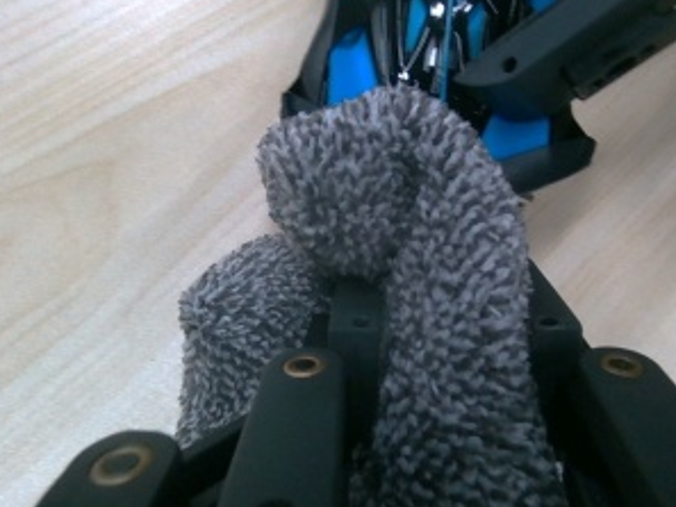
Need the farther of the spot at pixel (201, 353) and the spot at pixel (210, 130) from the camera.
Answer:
spot at pixel (210, 130)
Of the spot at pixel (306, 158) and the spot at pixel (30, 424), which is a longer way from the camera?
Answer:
spot at pixel (30, 424)
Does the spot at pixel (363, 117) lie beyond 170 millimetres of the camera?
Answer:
no
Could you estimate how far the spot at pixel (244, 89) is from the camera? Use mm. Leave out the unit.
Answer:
144
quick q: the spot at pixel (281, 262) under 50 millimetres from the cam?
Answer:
no
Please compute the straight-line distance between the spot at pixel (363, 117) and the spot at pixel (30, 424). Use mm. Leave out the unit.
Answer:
98
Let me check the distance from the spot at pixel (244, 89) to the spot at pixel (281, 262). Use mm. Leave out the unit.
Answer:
75
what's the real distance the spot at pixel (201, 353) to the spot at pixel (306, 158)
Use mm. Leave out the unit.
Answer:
39
